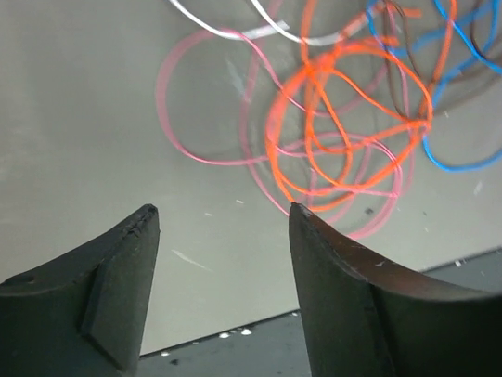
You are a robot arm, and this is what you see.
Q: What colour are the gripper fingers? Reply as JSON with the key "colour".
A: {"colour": "black"}
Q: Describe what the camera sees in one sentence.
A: Two dark gripper fingers are above a grey, paint-flecked surface with loose, tangled strands in orange, pink, blue and white.
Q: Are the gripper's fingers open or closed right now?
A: They're open, with a clear gap between them.
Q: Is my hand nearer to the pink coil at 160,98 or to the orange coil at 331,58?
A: pink coil
